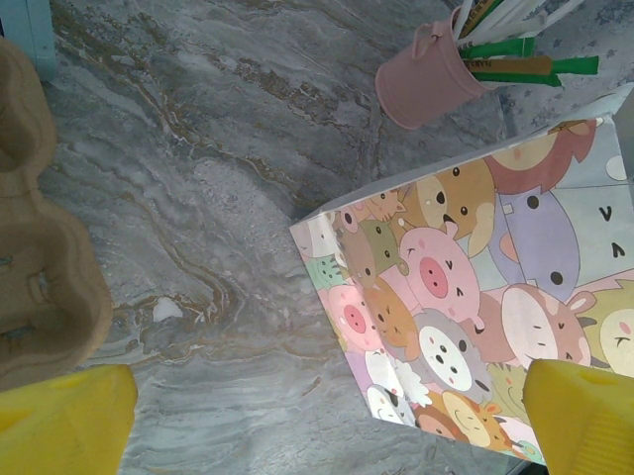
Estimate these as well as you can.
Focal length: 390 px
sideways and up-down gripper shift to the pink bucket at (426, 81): 109 mm to the right and 44 mm up.
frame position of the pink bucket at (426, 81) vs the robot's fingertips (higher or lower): Higher.
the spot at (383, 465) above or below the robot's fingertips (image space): Below.
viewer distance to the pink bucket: 427 mm.
